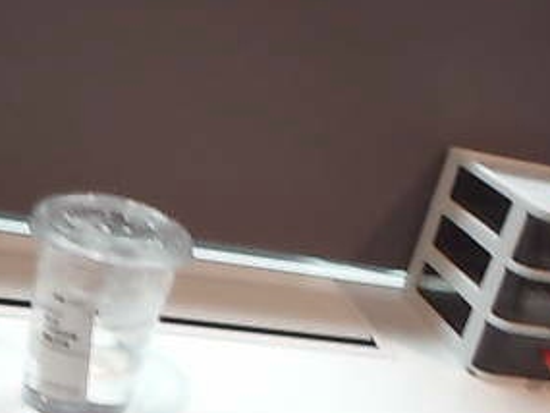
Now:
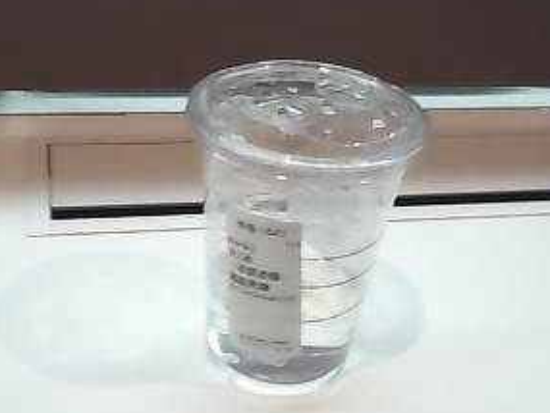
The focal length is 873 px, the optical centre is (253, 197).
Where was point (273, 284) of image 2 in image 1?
[71, 343]
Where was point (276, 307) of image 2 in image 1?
[72, 360]
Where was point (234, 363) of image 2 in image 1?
[39, 407]
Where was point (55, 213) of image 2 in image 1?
out of view
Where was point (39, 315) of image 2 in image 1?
out of view
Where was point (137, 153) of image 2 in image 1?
out of view
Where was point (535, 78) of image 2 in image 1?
[320, 253]
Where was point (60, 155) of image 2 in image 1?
out of view
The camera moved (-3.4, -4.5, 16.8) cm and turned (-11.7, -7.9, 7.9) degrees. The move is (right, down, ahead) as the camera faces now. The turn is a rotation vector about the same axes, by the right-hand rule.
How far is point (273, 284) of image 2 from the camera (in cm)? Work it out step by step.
Same point in image 1: (71, 343)
Lens distortion: small
Without the rotation = (71, 343) rotated by (11.7, 7.9, -7.9) degrees = (205, 177)
Shift in y = 177 − 284 = -107 px
Pixels from centre = 177 − 197 = -20 px
Depth = (focal length × move down − pixels from centre × move ahead) / shift = (873 × (-4.5) − (-20) × 16.8) / (-107) = (-3928.5 − (-336)) / (-107) = -3592.5 / (-107) = 33.6 cm
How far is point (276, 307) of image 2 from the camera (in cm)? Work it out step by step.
Same point in image 1: (72, 360)
Lens distortion: small
Without the rotation = (72, 360) rotated by (11.7, 7.9, -7.9) degrees = (208, 193)
Shift in y = 193 − 307 = -114 px
Pixels from centre = 193 − 197 = -4 px
Depth = (focal length × move down − pixels from centre × move ahead) / shift = (873 × (-4.5) − (-4) × 16.8) / (-114) = (-3928.5 − (-67.2)) / (-114) = -3861.3 / (-114) = 33.9 cm
